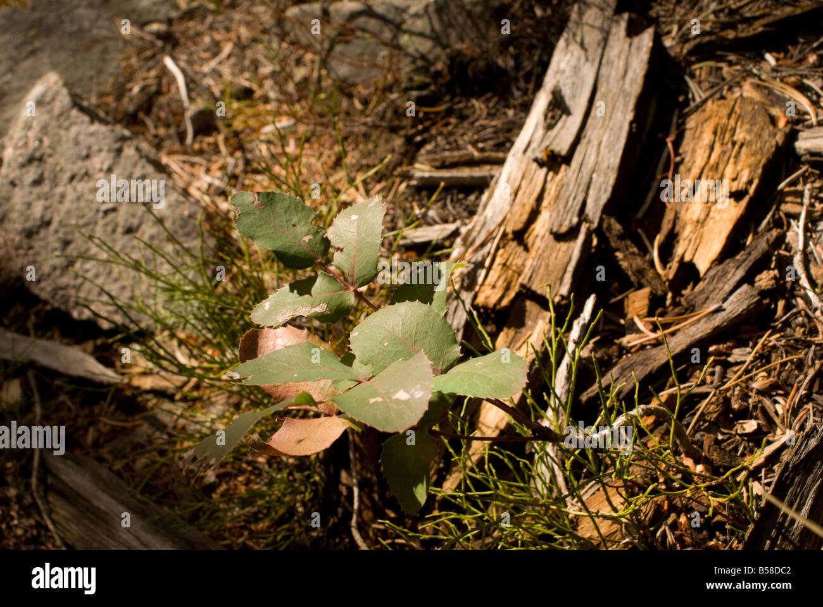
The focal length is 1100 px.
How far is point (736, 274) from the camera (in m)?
0.623
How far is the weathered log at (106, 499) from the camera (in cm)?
67.5
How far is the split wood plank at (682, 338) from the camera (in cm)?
60.8
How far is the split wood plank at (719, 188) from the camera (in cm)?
65.1
